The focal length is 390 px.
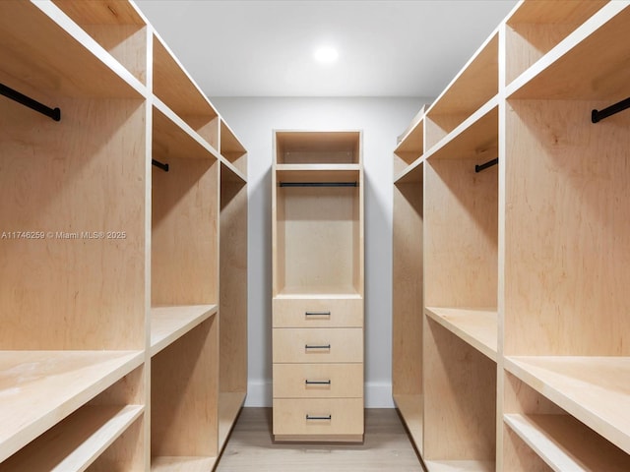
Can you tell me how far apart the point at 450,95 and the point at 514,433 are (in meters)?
1.22

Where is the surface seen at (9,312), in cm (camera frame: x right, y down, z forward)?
(-81, 20, 104)

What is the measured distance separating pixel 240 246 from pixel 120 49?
1635 mm

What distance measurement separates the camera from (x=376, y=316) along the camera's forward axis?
106 inches

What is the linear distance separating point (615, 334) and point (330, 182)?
1.80 meters

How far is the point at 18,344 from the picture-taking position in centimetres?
104

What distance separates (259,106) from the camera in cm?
269

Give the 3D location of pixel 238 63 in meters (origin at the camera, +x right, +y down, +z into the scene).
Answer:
(-0.43, -0.96, 2.19)

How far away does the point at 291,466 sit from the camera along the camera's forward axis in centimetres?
196

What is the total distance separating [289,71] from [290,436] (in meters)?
2.06

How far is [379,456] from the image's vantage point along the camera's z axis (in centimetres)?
204

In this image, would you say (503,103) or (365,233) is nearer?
(503,103)

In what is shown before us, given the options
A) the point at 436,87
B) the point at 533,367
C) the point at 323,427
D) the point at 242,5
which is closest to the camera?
the point at 533,367

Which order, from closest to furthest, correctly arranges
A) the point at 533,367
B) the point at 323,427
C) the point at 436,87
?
the point at 533,367 < the point at 323,427 < the point at 436,87

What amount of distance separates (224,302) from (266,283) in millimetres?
301

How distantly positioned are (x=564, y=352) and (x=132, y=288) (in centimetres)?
118

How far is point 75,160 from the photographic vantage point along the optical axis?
1.06 m

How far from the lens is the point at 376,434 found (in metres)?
2.29

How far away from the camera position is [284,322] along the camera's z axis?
210 cm

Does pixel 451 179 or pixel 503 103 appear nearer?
pixel 503 103

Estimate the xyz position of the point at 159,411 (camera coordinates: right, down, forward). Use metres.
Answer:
(-0.72, 0.81, 1.81)

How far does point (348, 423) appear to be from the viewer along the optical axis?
2.09 metres

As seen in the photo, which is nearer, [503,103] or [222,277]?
[503,103]
